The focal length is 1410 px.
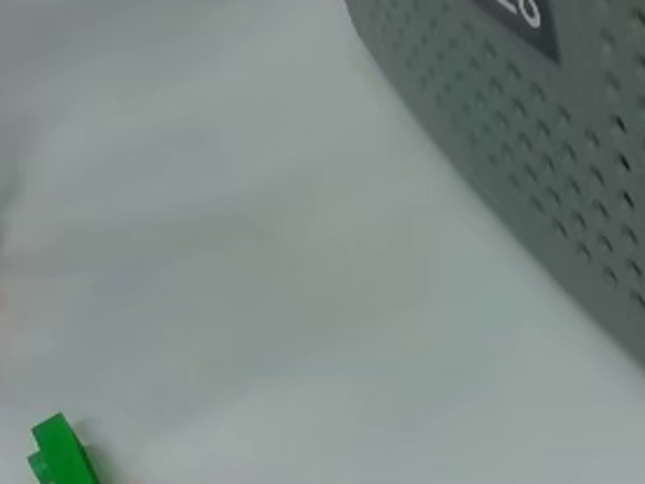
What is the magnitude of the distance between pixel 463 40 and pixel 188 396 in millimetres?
120

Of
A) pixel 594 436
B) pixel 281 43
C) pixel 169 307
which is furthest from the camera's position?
pixel 281 43

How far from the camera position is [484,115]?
0.35m

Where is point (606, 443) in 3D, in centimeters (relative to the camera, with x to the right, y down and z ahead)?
(6.6, 4.7, 33.1)

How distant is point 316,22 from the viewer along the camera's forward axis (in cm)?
48.3

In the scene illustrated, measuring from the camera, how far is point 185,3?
1.689 feet

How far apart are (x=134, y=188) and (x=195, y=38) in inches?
2.96

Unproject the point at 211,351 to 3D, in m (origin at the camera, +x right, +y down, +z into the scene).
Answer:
(-0.031, 0.030, 0.387)

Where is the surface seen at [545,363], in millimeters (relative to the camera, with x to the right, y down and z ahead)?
(55, 30, 353)

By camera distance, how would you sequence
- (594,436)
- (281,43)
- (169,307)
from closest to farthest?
(594,436), (169,307), (281,43)

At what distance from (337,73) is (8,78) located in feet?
0.43

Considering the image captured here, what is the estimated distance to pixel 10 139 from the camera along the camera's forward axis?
48.6 centimetres

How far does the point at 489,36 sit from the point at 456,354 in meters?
0.09

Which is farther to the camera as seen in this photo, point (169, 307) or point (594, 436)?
point (169, 307)

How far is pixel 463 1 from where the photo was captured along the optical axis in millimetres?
321

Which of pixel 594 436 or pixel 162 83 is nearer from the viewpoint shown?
pixel 594 436

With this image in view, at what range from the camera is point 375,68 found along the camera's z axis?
456mm

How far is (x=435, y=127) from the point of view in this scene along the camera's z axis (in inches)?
15.67

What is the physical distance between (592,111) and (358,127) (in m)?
0.16

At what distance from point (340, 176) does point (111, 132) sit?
0.09 m

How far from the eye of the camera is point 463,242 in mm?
390

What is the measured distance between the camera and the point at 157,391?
0.38 meters

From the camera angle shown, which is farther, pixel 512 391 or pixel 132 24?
pixel 132 24
